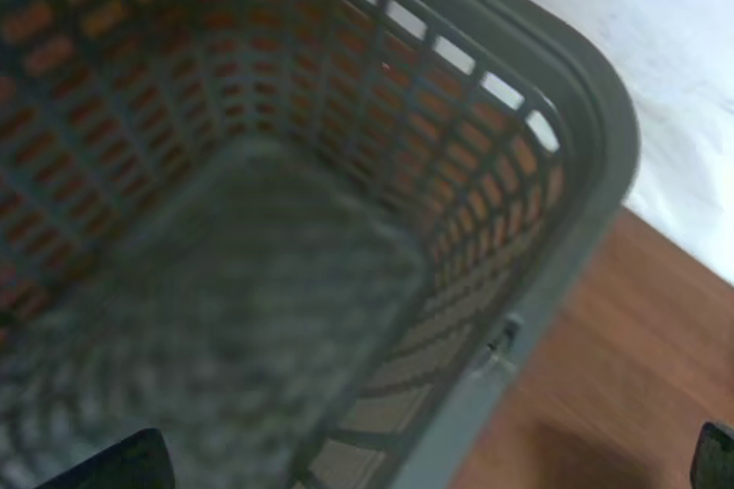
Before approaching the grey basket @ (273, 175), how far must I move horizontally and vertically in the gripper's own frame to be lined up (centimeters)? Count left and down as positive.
(15.0, 6.7)
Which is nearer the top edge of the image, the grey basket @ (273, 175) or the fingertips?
the grey basket @ (273, 175)
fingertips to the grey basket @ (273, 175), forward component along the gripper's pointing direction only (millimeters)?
404
